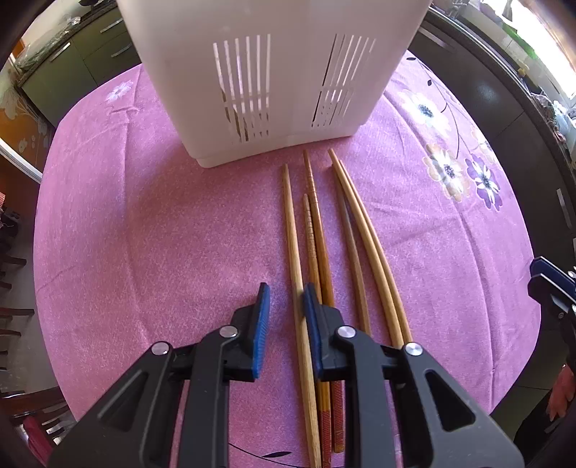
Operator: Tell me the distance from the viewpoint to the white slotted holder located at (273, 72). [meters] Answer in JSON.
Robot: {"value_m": 0.084}
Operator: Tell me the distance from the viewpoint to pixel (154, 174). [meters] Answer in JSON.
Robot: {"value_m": 0.146}
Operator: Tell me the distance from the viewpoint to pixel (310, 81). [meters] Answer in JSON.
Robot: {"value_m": 0.095}
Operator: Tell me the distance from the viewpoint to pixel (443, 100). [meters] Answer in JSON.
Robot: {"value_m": 0.205}
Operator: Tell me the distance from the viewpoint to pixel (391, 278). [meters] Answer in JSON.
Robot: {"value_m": 0.134}
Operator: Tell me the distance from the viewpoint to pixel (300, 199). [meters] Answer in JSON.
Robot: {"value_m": 0.148}
